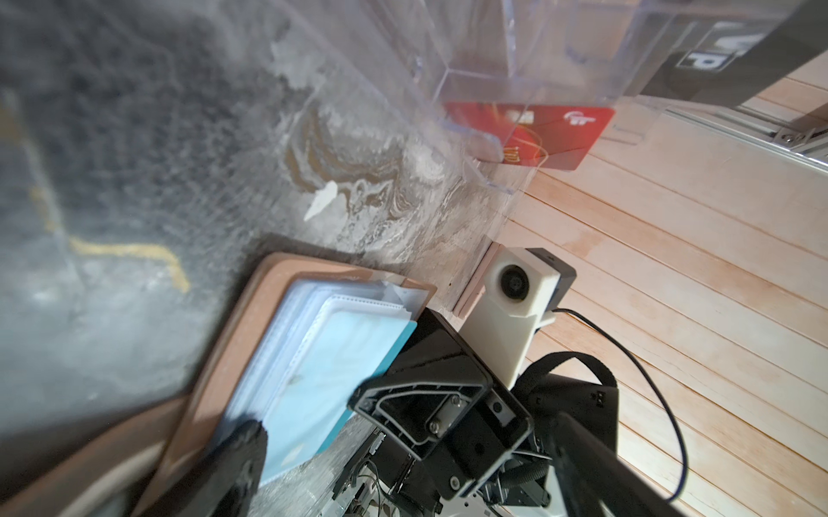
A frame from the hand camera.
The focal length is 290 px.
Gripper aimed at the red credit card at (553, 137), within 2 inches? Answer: no
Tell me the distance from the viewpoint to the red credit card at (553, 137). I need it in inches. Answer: 4.5 inches
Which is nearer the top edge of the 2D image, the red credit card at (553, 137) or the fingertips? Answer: the red credit card at (553, 137)
